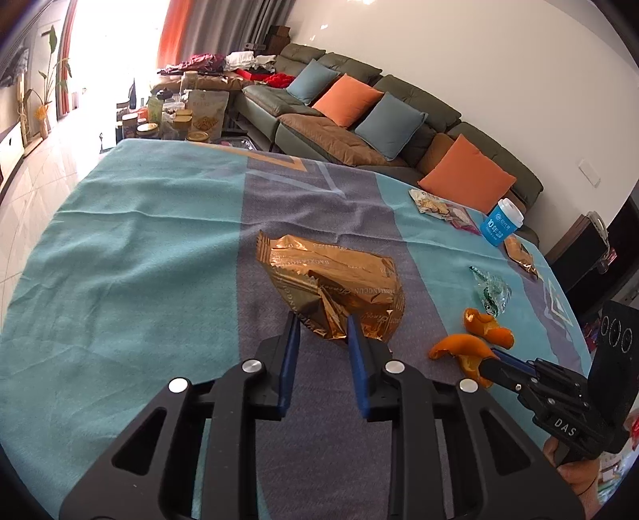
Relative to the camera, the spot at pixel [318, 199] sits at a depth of 23.9 cm.
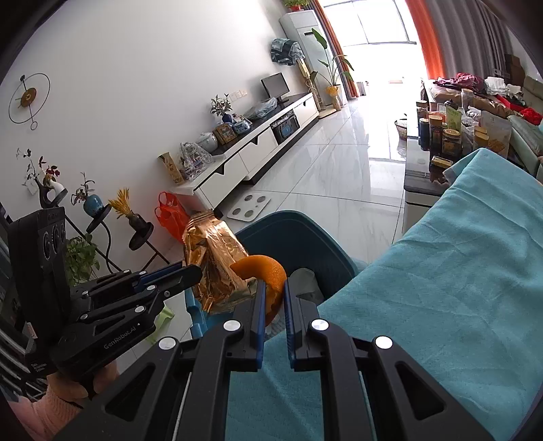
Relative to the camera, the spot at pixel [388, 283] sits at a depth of 12.8 cm.
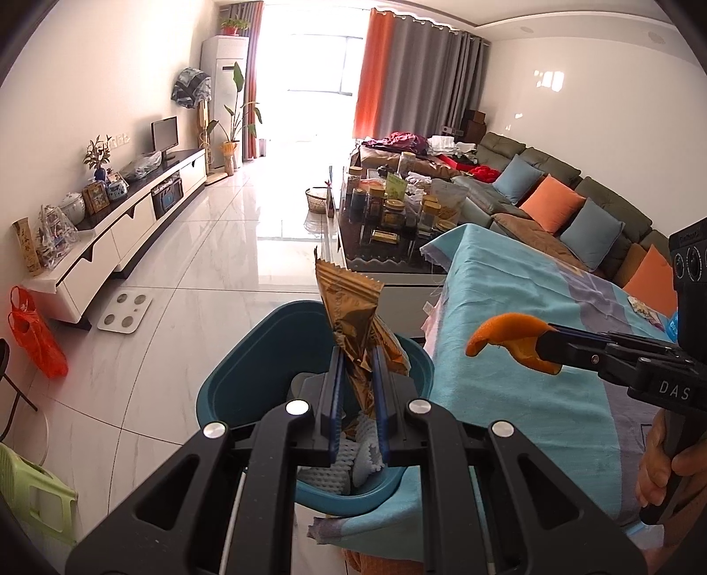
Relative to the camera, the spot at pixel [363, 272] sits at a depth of 83.0 cm.
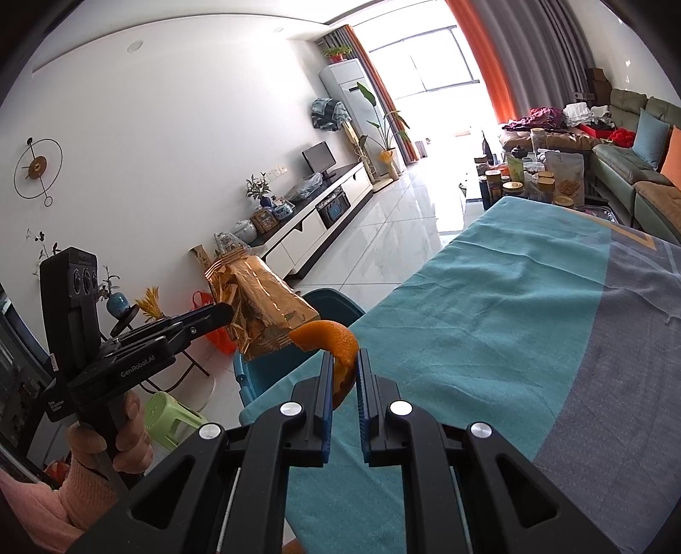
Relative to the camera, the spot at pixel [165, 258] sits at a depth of 142.6 cm.
